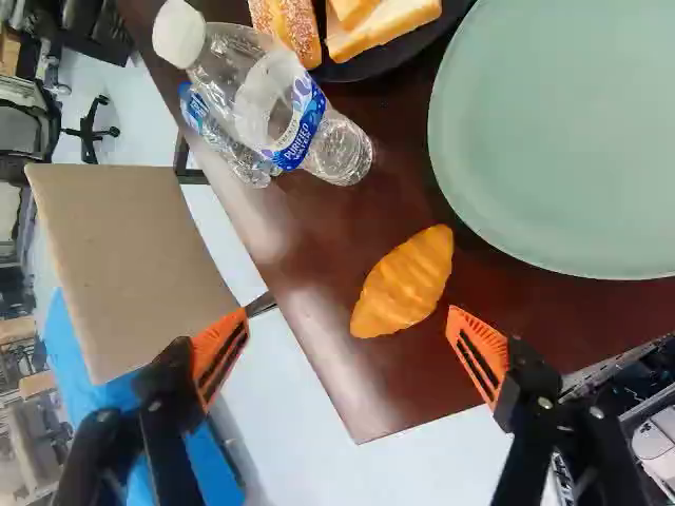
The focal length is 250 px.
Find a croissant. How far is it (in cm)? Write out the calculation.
Position in the image: (402, 292)
Edges: (384, 334), (426, 229)
Span in pixels = sqrt((426 - 384)^2 + (334 - 229)^2) = 113 px
True span ≈ 10.7 cm
Distance = focal length * true span / span in pixels = 250 * 10.7 / 113 = 23.7 cm
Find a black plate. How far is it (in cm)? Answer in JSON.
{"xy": [373, 62], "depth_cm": 24.7}
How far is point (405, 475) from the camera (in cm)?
106.9
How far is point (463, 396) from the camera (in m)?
0.245
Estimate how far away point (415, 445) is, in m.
1.033
